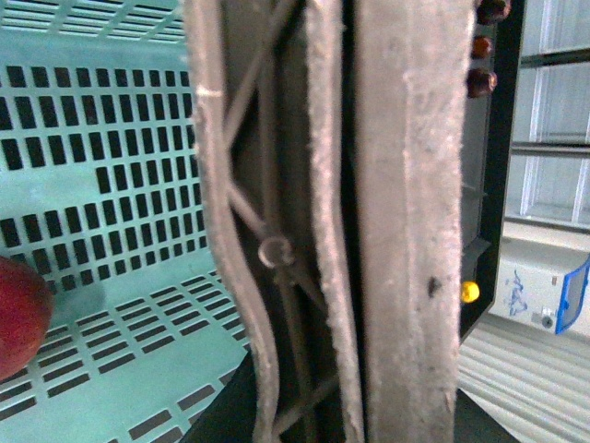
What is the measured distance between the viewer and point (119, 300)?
0.307 m

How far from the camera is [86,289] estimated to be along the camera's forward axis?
0.286 metres

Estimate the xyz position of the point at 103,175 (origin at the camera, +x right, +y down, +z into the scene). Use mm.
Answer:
(-146, -38, 281)

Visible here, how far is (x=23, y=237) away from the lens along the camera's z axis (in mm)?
253

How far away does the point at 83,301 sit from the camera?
0.939 ft

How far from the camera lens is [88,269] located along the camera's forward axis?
287mm

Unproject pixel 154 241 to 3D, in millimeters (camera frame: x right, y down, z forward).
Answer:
(-122, 14, 321)

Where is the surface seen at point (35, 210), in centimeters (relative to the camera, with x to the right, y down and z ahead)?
(-18.1, -1.0, 25.5)

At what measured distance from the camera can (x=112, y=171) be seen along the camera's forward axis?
0.284 m

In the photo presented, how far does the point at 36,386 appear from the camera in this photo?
0.227m

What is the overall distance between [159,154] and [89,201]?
0.216 feet

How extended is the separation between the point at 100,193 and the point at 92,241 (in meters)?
0.038

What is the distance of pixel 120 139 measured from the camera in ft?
0.927

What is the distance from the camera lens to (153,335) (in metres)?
0.279
